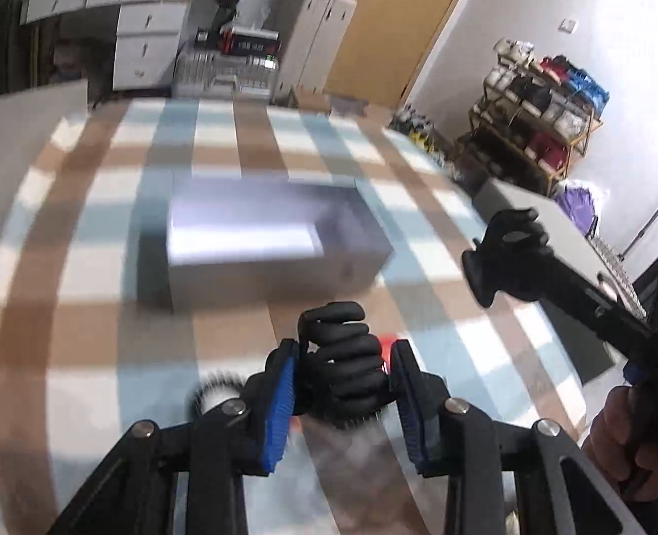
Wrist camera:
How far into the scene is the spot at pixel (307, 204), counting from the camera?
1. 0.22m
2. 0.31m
2. 0.31m
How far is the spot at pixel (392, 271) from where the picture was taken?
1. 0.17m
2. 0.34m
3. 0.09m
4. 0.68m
2. 0.34m
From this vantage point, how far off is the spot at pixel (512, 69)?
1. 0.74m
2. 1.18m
2. 1.18m
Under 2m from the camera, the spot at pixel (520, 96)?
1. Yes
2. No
1. Yes
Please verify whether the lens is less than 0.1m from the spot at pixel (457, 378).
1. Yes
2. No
2. No
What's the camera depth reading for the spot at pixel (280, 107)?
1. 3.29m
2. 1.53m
2. 1.53m
